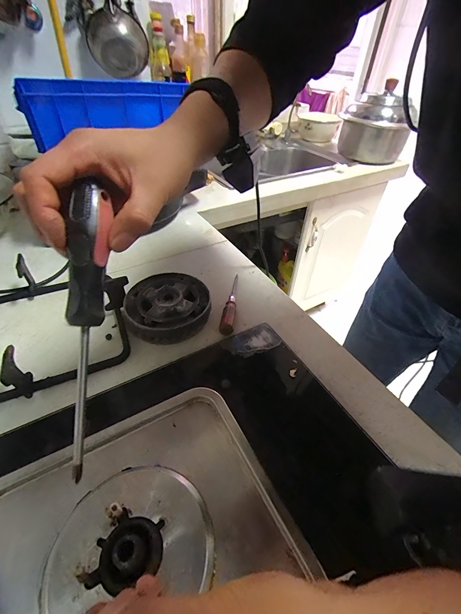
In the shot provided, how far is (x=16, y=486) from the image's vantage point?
0.262m

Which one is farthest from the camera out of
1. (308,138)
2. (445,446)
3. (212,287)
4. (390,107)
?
(308,138)

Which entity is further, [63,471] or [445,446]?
[445,446]

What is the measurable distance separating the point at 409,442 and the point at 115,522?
0.311 metres

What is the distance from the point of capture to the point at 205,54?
1007 mm

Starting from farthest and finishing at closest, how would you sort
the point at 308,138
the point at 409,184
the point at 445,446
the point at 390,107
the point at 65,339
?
the point at 308,138 > the point at 409,184 > the point at 390,107 > the point at 65,339 > the point at 445,446

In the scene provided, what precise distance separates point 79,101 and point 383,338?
2.269 feet

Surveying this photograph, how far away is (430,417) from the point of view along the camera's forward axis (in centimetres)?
48.8

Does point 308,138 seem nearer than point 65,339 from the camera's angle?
No

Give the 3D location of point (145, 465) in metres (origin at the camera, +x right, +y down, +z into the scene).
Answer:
(-0.086, 0.160, 0.284)

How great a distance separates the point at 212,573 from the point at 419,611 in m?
0.183

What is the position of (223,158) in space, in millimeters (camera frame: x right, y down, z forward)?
(-7, -155, 290)

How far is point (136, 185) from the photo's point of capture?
0.638ft

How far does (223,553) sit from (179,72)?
1.293 meters

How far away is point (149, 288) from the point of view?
43.6cm

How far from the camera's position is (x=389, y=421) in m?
0.328

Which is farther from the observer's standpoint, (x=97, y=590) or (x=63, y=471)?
(x=63, y=471)

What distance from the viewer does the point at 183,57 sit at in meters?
0.972

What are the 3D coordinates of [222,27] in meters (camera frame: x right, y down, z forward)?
(-0.031, -1.051, 1.052)

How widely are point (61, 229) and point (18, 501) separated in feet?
0.833

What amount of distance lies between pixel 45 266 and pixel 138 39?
71.7cm

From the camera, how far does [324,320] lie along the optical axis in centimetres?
164.5

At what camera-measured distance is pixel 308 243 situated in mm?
1063
